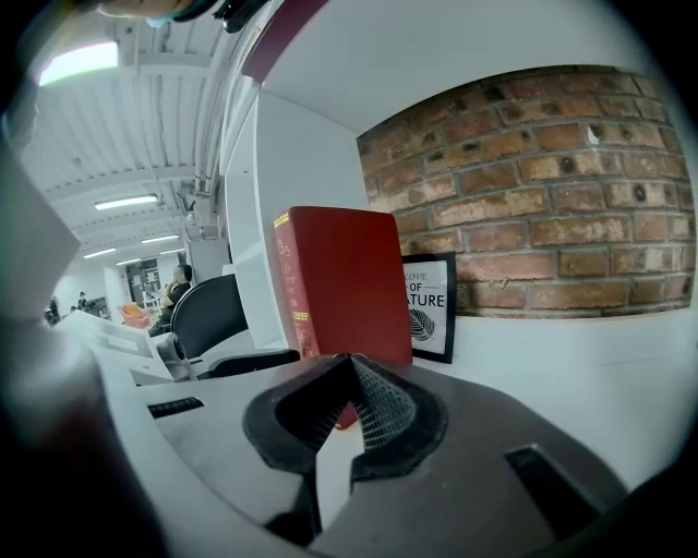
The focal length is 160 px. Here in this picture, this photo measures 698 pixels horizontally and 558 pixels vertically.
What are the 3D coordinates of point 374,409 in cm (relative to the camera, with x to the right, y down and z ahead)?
(1.4, 7.4, 7.6)

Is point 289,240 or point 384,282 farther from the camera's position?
point 384,282

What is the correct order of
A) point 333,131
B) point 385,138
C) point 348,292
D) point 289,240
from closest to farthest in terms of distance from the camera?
point 289,240 < point 348,292 < point 333,131 < point 385,138

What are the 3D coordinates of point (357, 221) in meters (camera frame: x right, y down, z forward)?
(0.009, -0.065, 0.193)

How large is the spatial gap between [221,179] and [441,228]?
3428 mm

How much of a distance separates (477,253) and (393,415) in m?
0.337

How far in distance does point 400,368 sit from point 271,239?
0.627 ft

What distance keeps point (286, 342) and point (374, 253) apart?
0.165m

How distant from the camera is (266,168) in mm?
182

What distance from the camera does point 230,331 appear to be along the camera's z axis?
421mm

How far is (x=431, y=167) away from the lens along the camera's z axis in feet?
0.984

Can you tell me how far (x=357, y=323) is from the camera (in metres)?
0.191

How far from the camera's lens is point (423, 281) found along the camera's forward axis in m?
0.293

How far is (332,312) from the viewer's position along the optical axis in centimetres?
17.0

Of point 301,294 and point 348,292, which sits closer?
point 301,294

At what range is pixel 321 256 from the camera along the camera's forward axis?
0.163m

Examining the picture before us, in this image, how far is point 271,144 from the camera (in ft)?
0.599
